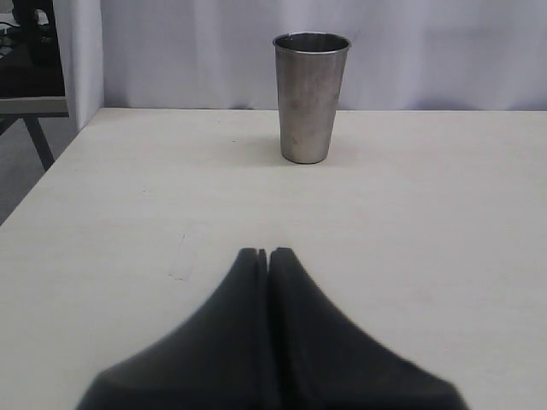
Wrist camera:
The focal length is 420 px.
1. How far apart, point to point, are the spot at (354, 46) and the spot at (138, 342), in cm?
About 50 centimeters.
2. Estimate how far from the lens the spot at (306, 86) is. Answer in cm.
The depth is 47 centimeters.
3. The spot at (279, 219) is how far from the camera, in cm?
Maybe 44 centimeters.
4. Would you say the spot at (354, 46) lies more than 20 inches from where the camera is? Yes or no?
Yes
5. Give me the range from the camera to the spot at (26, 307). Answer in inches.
Around 13 inches.
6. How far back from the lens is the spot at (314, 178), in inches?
Its depth is about 20 inches.
